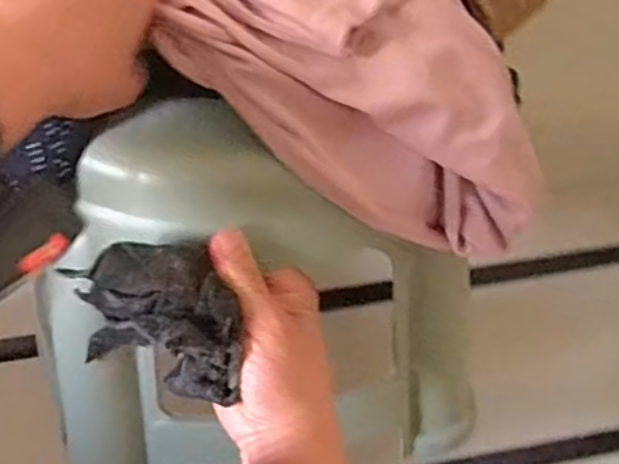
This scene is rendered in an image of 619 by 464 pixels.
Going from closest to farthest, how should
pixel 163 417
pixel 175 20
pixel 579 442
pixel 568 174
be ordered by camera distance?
pixel 175 20
pixel 163 417
pixel 579 442
pixel 568 174

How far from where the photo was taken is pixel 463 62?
0.36 m

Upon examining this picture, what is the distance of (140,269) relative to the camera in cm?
33.7

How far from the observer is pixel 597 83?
87.9 centimetres

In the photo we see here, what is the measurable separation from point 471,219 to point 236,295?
129 millimetres

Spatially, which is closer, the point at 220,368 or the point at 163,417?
the point at 220,368

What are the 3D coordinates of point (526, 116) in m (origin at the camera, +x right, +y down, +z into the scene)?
(0.263, -0.141, 0.903)

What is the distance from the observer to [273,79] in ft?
1.12

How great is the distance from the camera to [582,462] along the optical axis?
0.53 metres

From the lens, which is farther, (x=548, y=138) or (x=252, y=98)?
(x=548, y=138)

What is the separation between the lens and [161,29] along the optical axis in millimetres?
339

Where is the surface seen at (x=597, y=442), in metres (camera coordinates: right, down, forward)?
(0.201, 0.148, 0.524)

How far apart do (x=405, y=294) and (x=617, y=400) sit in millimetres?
357

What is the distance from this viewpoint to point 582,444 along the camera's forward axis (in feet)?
1.71

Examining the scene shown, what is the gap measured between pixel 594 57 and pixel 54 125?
28.30 inches

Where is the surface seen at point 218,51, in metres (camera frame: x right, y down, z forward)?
(-0.042, -0.083, 0.336)

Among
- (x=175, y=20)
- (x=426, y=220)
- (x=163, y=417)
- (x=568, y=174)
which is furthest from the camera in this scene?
(x=568, y=174)

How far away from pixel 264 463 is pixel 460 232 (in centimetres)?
15.4

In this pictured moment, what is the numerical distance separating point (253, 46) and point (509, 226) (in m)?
0.16

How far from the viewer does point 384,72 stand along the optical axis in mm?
349

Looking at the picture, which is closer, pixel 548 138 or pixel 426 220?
pixel 426 220

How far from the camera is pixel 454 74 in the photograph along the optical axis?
357 mm

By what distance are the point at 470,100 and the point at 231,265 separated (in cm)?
14.1
